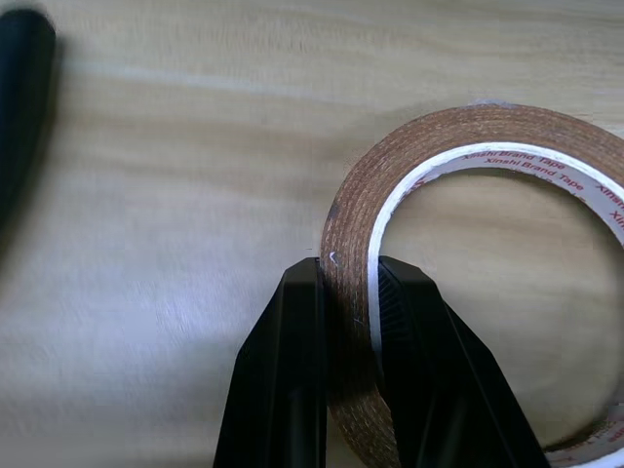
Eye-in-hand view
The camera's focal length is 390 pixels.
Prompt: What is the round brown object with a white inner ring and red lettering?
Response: Tape

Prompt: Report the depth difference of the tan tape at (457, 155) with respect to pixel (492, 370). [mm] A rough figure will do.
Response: 38

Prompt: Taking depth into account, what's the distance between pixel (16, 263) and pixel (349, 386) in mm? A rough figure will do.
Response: 91

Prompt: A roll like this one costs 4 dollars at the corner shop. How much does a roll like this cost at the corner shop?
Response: 4 dollars

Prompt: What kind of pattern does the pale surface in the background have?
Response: It has a light wood-grain pattern with soft streaks.

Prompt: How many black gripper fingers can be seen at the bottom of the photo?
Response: There are two black gripper fingers.

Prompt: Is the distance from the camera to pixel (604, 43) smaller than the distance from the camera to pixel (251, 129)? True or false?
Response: False.

